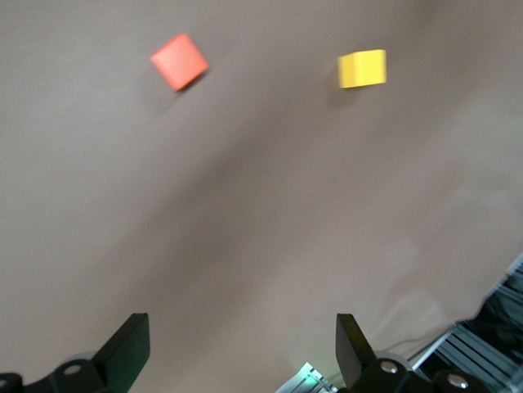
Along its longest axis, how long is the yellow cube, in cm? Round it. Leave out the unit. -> 7
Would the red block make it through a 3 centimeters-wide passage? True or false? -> False.
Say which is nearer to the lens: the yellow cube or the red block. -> red block
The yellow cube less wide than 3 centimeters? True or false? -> False.
